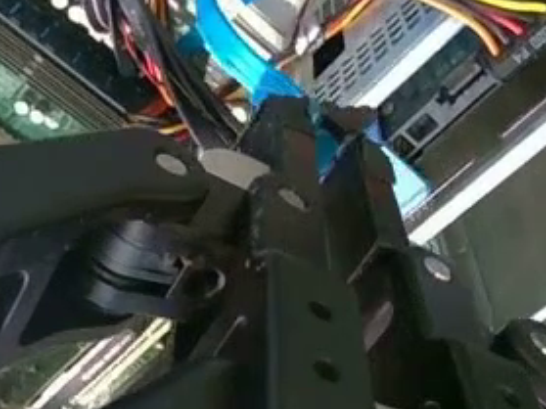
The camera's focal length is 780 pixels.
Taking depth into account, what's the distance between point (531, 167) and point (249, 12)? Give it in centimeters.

13.7 centimeters.

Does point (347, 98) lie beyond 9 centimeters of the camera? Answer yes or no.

Yes.

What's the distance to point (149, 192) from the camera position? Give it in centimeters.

10.5 centimeters.

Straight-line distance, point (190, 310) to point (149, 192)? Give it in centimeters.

1.8 centimeters.

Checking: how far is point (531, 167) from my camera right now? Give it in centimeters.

31.3 centimeters.

